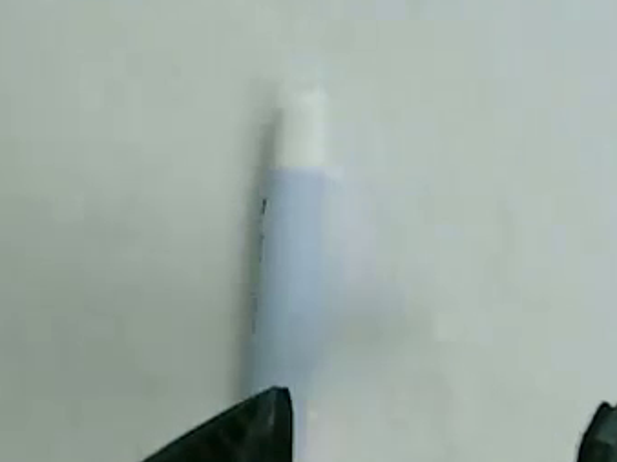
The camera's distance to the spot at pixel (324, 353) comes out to 6.7 inches.
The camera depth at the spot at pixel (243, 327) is 6.7 inches.
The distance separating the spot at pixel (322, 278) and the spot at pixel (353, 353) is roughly 0.7 inches.
